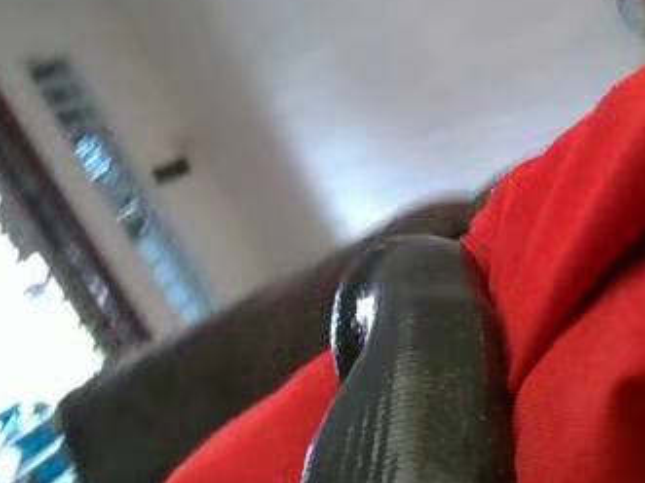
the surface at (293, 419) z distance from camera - 10.6 centimeters
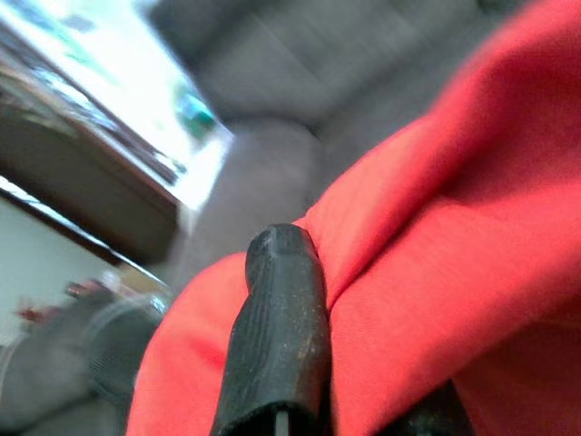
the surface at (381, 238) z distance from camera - 6.5 centimeters
